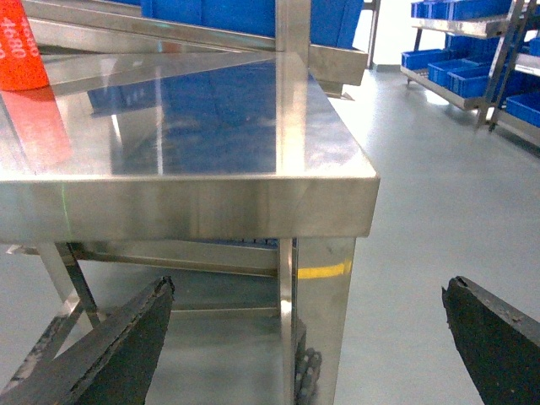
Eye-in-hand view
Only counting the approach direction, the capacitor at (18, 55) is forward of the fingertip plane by 30.5 centimetres.
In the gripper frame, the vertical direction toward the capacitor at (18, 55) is up.
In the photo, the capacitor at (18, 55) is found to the left of the gripper.
